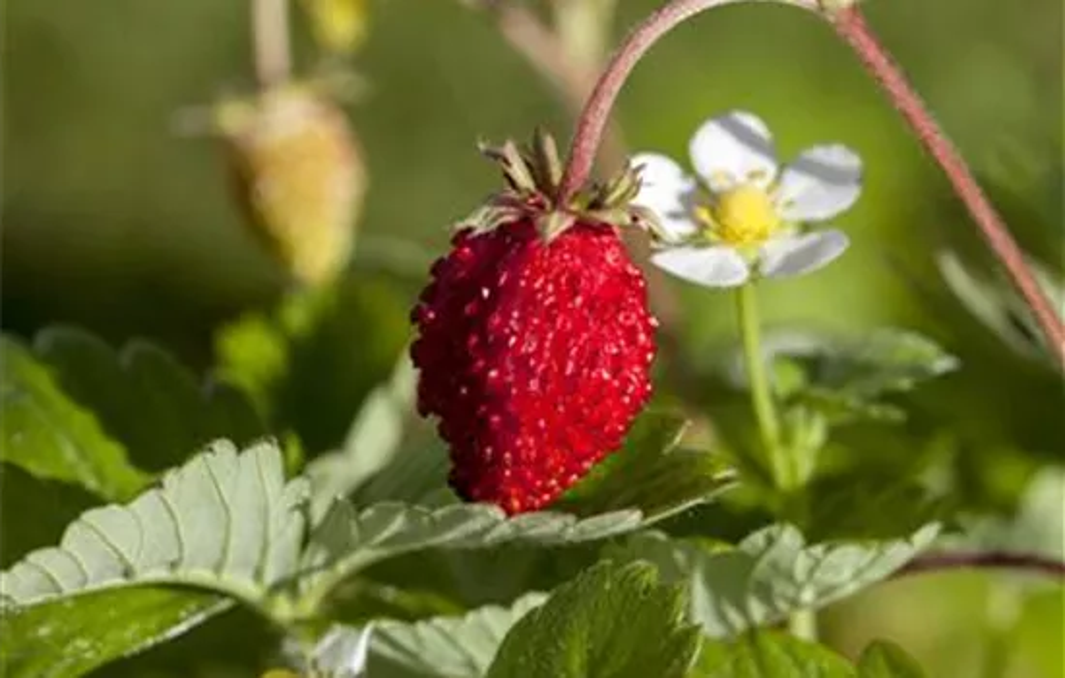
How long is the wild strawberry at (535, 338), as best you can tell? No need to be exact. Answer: The real-world length of the wild strawberry at (535, 338) comes to approximately 1 inch.
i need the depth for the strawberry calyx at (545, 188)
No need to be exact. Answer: The depth of the strawberry calyx at (545, 188) is 10 inches.
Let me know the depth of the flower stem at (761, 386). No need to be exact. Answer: From the viewpoint of this photo, the flower stem at (761, 386) is 11 inches away.
